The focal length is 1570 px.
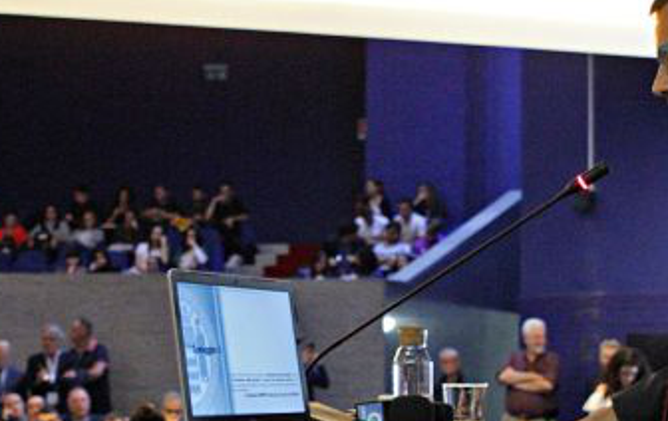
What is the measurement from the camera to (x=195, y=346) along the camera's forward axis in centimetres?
226

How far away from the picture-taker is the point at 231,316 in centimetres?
239

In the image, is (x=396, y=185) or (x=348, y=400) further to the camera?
(x=396, y=185)

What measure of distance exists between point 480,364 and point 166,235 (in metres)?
2.91

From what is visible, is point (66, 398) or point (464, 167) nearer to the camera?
point (66, 398)

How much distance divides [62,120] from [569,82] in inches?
272

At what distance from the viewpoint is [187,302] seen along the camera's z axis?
227 centimetres

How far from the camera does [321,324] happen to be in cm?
1172

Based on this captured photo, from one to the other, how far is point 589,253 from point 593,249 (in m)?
0.04

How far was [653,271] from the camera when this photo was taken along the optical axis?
1113 centimetres

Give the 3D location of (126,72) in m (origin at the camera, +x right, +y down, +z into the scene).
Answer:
(-2.22, -1.48, 16.98)

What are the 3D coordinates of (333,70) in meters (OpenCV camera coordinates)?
(-0.01, -1.53, 17.13)

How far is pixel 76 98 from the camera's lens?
55.4 ft

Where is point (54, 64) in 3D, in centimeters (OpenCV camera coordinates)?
(-297, -156, 1692)

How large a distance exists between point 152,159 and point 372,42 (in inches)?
104

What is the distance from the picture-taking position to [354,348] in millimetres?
11591

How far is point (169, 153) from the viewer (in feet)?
55.1

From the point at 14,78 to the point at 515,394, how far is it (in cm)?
902

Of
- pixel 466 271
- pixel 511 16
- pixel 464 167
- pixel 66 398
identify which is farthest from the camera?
pixel 464 167

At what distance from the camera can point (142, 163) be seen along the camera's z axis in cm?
1673

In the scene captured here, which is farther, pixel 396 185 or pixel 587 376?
pixel 396 185

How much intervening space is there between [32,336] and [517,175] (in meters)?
5.13

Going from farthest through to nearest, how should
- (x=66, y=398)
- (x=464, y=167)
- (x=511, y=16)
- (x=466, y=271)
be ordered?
(x=464, y=167) > (x=466, y=271) > (x=66, y=398) > (x=511, y=16)
